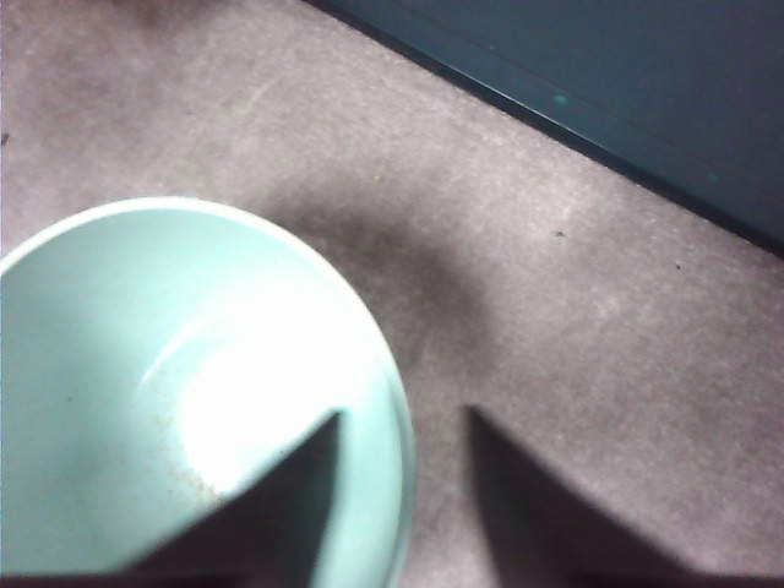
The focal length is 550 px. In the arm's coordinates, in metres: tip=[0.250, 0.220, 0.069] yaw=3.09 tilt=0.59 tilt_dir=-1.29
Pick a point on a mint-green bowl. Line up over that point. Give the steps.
Mint-green bowl: at (180, 339)
Where the gripper would land: (406, 425)
Error right in the picture ≈ -0.077 m
Error up in the picture ≈ 0.022 m
Picture right, in the arm's axes = (cos(yaw), sin(yaw)) = (cos(3.09), sin(3.09)) = (-0.999, 0.052)
Picture up, in the arm's axes = (-sin(yaw), cos(yaw)) = (-0.052, -0.999)
Move = error right × picture right + error up × picture up = -0.077 × (-0.999, 0.052) + 0.022 × (-0.052, -0.999) = (0.076, -0.026) m
New position = tip + move = (0.250, 0.220) + (0.076, -0.026) = (0.326, 0.194) m
Distance to move = √(0.076² + (-0.026)²) = 0.080 m
Lined up before the move (within 0.02 m)? 0.080 ≥ 0.02, so no
